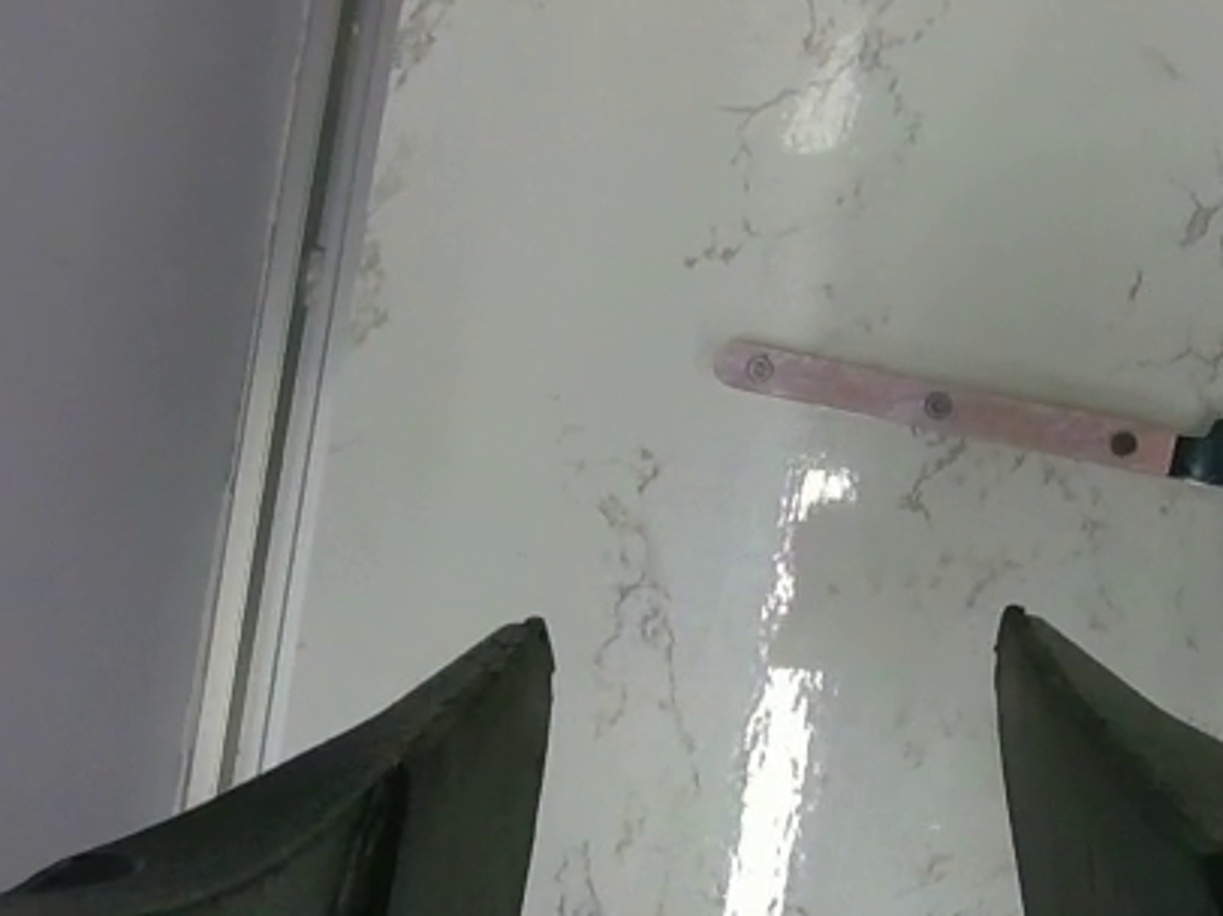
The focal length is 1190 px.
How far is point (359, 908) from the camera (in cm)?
8.3
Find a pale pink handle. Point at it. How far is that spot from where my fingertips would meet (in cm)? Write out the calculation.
Where the fingertips would meet: at (768, 649), depth ≈ 14.9 cm
Pale pink handle: at (1076, 435), depth ≈ 29.3 cm
Forward = object depth − fingertip depth = 29.3 − 14.9 = 14.4 cm
Right of the fingertips ≈ 7.5 cm
Down from the fingertips ≈ -3.5 cm
Total distance = √(forward² + right² + down²) = √(14.4² + 7.5² + (-3.5)²) = 16.6 cm
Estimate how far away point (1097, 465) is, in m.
0.297
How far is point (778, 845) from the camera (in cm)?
30.9
